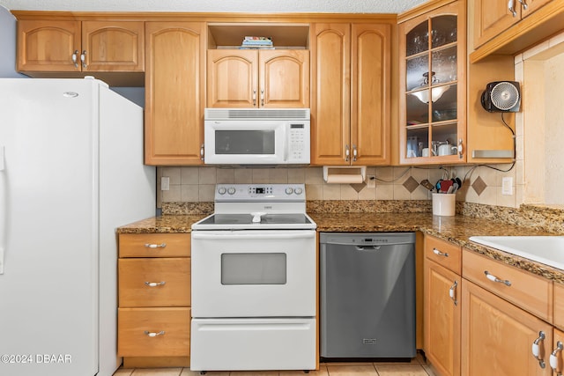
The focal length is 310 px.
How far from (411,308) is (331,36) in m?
1.83

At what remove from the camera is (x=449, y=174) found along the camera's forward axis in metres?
2.41

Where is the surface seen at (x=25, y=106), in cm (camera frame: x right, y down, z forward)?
(-129, -41, 154)

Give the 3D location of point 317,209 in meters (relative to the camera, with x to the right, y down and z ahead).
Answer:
(0.28, 0.17, 2.43)

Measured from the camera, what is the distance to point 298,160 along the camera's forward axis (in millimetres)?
2051

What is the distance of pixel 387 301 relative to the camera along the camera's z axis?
1.79 m

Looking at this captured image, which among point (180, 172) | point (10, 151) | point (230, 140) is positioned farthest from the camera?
point (180, 172)

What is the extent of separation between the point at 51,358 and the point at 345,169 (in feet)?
6.86

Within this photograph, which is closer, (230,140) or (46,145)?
(46,145)

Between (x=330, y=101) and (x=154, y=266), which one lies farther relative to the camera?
(x=330, y=101)

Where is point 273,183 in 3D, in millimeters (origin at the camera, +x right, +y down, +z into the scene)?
(-65, -34, 2398)

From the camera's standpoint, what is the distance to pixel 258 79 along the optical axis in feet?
6.91

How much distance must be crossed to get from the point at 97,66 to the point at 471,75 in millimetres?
2404

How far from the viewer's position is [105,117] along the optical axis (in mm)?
1670

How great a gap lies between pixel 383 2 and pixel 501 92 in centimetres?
91

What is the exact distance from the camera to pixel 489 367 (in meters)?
1.22

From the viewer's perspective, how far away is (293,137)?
6.70ft

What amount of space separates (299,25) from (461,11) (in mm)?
1008

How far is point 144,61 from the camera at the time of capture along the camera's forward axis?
2094 millimetres

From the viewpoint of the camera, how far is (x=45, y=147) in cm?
155

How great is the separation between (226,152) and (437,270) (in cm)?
143

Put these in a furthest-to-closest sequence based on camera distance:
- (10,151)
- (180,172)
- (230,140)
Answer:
1. (180,172)
2. (230,140)
3. (10,151)

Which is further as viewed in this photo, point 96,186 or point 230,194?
point 230,194
